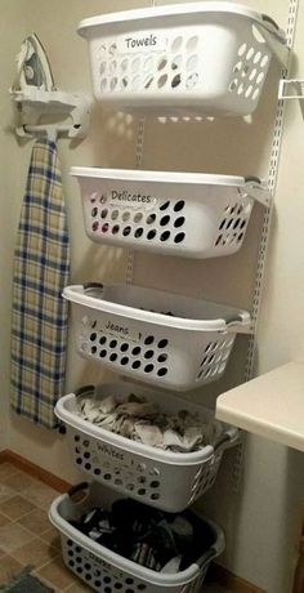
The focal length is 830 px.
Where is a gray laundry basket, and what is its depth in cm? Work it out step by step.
Pixel: (143, 459)
Opposite edges: (57, 415), (217, 473)
Size in pixels = sqrt((217 - 57)**2 + (473 - 415)**2) = 170 px
Physical size ~ 55.5 cm
Depth = focal length * physical size / size in pixels = 830 * 55.5 / 170 = 271.0 cm
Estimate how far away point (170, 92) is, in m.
2.489
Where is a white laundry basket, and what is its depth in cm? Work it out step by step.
Pixel: (169, 210)
Opposite edges: (84, 203), (264, 203)
Size in pixels = 264 - 84 = 180 px
Physical size ~ 56.5 cm
Depth = focal length * physical size / size in pixels = 830 * 56.5 / 180 = 260.5 cm
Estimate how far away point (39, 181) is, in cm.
330.9
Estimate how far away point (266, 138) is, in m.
2.731
